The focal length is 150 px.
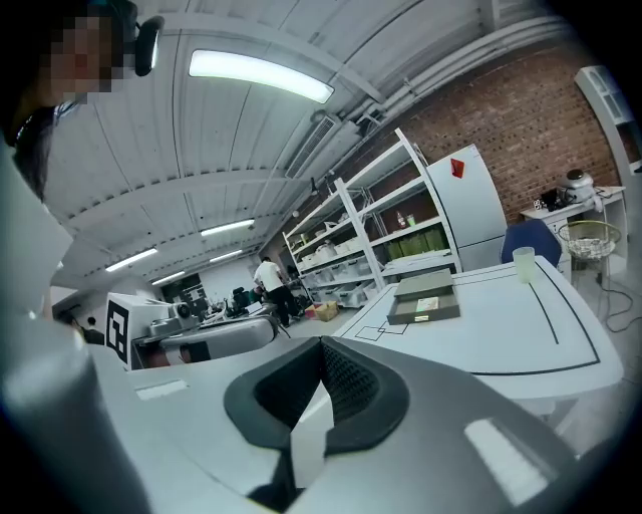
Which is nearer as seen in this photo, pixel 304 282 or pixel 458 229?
pixel 458 229

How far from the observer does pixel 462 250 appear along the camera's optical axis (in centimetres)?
115.4

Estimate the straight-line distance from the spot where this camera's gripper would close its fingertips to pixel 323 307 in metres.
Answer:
2.762

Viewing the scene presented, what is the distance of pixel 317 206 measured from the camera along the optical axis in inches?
128.62

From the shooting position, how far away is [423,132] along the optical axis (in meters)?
1.411

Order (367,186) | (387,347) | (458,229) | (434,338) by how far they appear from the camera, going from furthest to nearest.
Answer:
1. (367,186)
2. (458,229)
3. (387,347)
4. (434,338)

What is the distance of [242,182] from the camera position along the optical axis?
209.5 cm

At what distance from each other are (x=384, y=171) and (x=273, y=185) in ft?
7.066

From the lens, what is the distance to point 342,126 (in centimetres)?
165.2

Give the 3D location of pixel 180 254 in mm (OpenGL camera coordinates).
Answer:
(-4238, 114, -3574)

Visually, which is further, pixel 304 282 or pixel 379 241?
pixel 304 282

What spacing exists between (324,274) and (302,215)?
175.6 centimetres

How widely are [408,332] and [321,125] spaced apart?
2.287 metres

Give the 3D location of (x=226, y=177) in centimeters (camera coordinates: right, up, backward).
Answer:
(-144.8, 123.0, -192.2)

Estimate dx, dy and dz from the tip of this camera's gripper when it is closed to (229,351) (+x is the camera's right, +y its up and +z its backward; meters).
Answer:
(-0.075, -0.030, -0.003)

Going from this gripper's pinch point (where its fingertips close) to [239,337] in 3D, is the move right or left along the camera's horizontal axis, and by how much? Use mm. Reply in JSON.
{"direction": "left", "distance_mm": 68}

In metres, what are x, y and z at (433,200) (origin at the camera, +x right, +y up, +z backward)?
(1.061, 0.550, -1.197)

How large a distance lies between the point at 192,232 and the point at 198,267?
2.152 m

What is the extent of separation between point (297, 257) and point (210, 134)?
2778mm

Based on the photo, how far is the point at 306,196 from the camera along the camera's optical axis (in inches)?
132.67

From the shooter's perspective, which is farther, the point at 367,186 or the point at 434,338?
the point at 367,186

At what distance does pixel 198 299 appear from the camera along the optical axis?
14.861 feet

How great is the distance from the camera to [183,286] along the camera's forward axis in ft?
14.233

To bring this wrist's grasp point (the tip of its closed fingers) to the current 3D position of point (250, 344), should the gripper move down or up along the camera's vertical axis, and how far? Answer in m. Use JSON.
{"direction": "down", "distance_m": 0.026}

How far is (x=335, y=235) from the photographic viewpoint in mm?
3007

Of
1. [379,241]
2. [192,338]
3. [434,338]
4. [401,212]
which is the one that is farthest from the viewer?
[401,212]

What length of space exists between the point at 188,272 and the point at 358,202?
585.5cm
